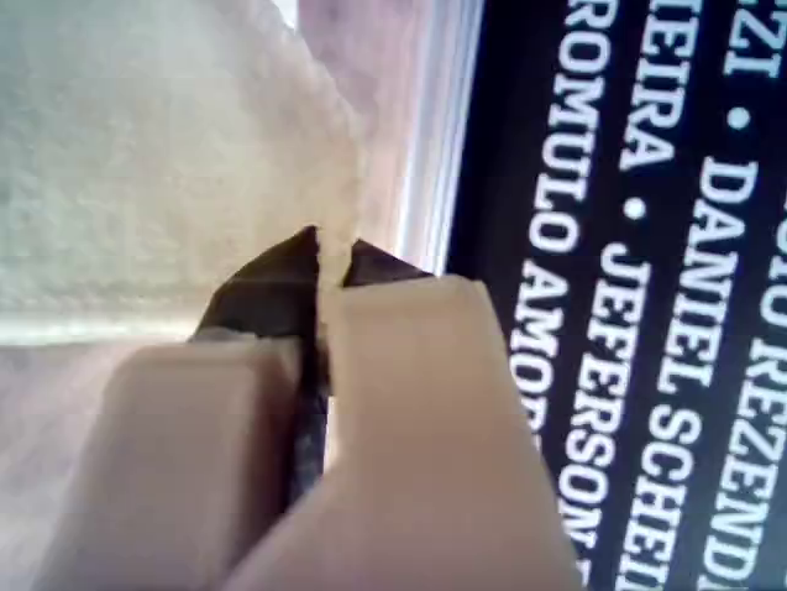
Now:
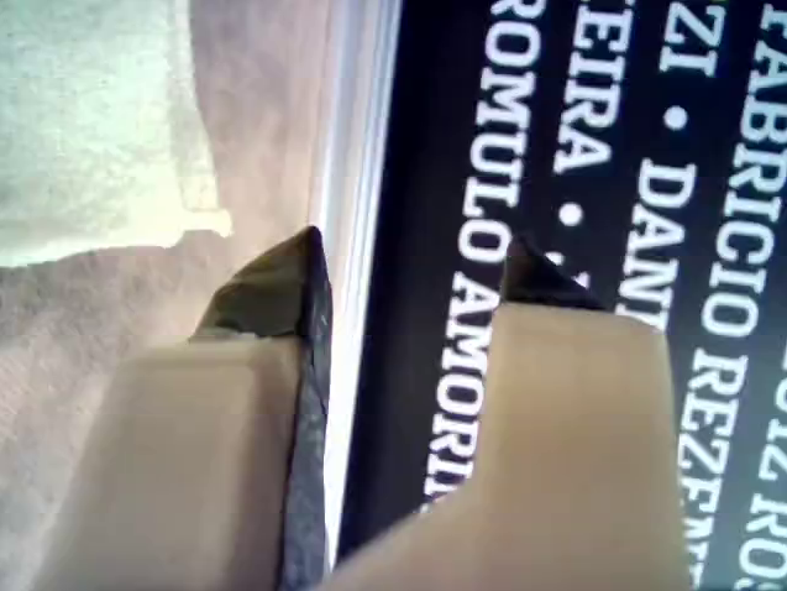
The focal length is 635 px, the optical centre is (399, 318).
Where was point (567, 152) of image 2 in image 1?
[632, 151]
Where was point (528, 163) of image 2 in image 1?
[595, 161]
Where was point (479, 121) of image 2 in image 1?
[551, 123]
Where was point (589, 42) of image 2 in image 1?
[656, 49]
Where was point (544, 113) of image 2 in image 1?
[611, 115]
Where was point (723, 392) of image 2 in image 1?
[781, 382]
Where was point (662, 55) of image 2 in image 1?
[727, 59]
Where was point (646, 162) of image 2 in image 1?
[708, 160]
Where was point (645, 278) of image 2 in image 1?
[705, 269]
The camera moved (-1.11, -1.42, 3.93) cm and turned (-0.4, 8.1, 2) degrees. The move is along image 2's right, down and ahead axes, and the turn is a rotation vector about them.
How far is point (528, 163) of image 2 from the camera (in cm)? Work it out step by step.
Same point in image 1: (595, 161)
Lens distortion: small
Without the rotation = (595, 161) rotated by (0.4, -8.1, -2) degrees = (495, 156)
Parallax in x = 495 - 528 = -33 px
Pixels from centre = 495 - 399 = 96 px
Depth = (focal length * move right - pixels from centre * move ahead) / parallax = (635 * (-1.11) - 96 * 3.93) / (-33) = (-704.85 - 377.28) / (-33) = -1082.13 / (-33) = 32.8 cm
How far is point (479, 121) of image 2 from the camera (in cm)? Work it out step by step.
Same point in image 1: (551, 123)
Lens distortion: small
Without the rotation = (551, 123) rotated by (0.4, -8.1, -2) degrees = (452, 119)
Parallax in x = 452 - 479 = -27 px
Pixels from centre = 452 - 399 = 53 px
Depth = (focal length * move right - pixels from centre * move ahead) / parallax = (635 * (-1.11) - 53 * 3.93) / (-27) = (-704.85 - 208.29) / (-27) = -913.14 / (-27) = 33.8 cm
